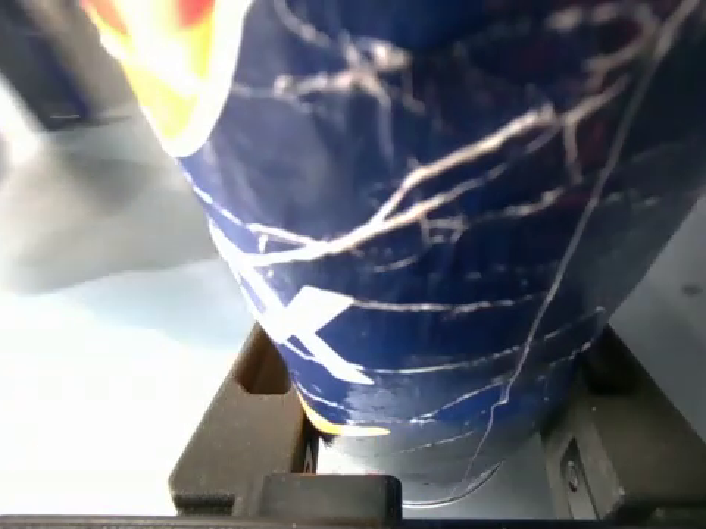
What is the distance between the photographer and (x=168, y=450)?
18.6 cm

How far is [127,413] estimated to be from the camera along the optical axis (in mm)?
195

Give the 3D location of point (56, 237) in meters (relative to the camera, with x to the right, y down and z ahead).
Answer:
(-0.142, -0.013, 0.245)

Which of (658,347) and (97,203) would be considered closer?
(658,347)

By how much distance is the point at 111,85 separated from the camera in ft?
1.03

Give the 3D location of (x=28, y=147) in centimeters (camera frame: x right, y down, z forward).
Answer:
(-18.0, -6.5, 28.3)

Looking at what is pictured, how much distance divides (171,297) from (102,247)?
4.8 centimetres

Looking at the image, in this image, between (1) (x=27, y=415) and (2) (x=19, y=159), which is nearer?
(1) (x=27, y=415)

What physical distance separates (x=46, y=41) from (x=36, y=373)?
169mm

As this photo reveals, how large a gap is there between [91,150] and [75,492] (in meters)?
0.18

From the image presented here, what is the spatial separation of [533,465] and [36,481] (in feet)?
0.59

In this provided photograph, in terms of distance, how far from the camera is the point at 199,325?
0.700ft

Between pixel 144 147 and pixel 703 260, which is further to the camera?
pixel 144 147

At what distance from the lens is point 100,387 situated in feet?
0.66

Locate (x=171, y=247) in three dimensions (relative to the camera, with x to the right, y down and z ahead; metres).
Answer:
(-0.086, -0.008, 0.238)

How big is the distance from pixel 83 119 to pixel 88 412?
0.593ft

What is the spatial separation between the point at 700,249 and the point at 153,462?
8.59 inches

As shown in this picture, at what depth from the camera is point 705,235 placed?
16.5 cm

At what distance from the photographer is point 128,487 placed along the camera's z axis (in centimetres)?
18.0

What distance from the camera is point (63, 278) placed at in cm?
23.1

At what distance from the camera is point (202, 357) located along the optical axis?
0.673ft
